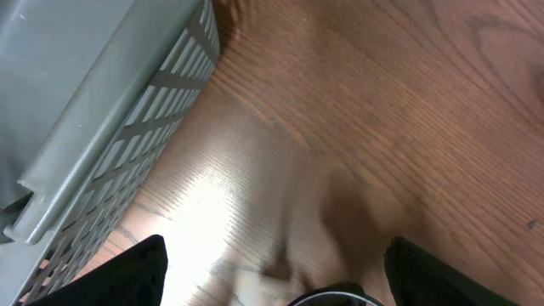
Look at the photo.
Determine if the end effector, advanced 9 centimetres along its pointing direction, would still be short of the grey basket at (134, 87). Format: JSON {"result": false}
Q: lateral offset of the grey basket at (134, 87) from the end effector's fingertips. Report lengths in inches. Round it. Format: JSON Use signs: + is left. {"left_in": 2}
